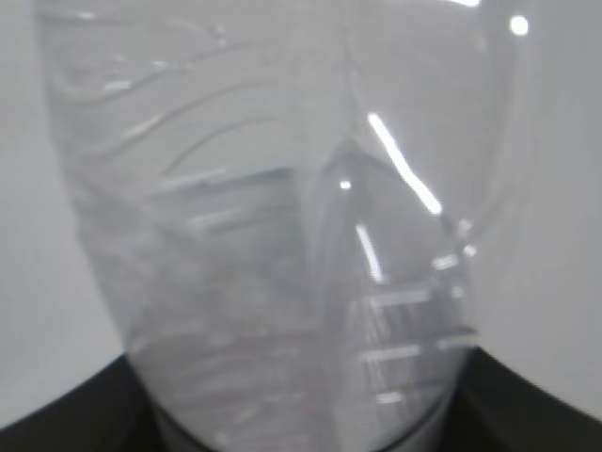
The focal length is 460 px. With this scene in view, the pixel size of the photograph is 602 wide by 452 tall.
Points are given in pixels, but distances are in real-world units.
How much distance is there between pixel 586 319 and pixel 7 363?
1.033 feet

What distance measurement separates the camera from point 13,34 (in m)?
0.29

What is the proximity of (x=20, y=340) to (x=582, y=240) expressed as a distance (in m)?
0.32

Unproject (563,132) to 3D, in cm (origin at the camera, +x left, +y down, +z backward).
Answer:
(-16.8, -5.0, -30.1)

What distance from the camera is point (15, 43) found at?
0.952 feet

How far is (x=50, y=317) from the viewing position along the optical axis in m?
0.25

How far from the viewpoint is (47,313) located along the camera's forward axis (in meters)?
0.25

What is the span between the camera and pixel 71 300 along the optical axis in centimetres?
24.9

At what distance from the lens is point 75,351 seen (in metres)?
0.24

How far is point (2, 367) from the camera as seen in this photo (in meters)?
0.24

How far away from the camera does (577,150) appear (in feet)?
0.97

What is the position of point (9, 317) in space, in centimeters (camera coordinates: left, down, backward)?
(15.9, 5.9, -25.3)

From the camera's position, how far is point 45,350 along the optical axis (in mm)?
245

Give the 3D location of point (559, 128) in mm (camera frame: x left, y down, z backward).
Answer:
(-166, -52, -302)

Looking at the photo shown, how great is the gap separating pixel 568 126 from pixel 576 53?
0.06 m
